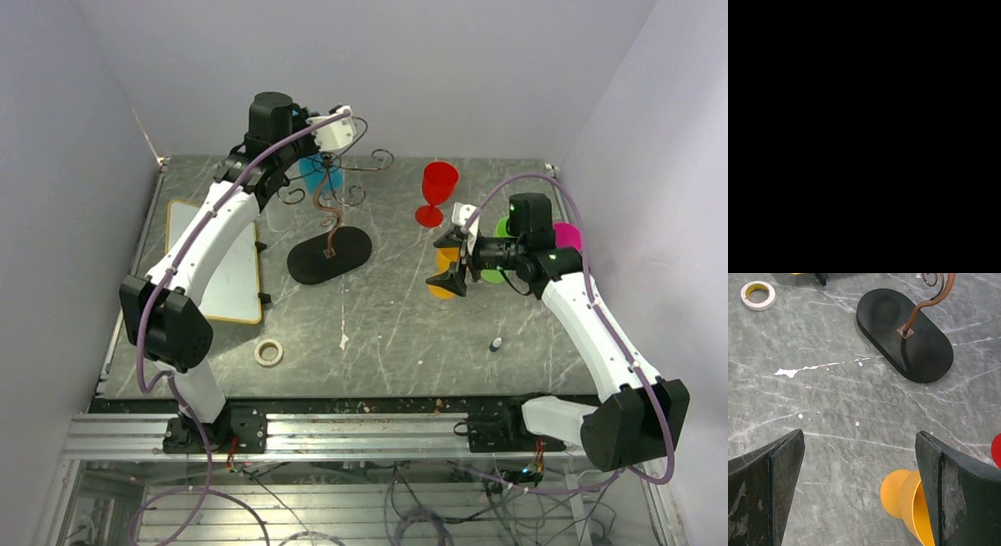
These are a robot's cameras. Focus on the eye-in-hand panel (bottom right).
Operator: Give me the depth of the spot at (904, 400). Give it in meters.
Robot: Around 0.401 meters.
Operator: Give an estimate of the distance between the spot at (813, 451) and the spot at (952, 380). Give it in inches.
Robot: About 11.3 inches.
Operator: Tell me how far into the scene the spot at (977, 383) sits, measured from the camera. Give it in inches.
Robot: That's 16.9 inches.
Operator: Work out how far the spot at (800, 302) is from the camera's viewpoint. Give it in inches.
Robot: Roughly 17.1 inches from the viewpoint.
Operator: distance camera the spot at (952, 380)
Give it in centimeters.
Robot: Around 42.5 centimeters.
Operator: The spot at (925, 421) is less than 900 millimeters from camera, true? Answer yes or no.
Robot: Yes.
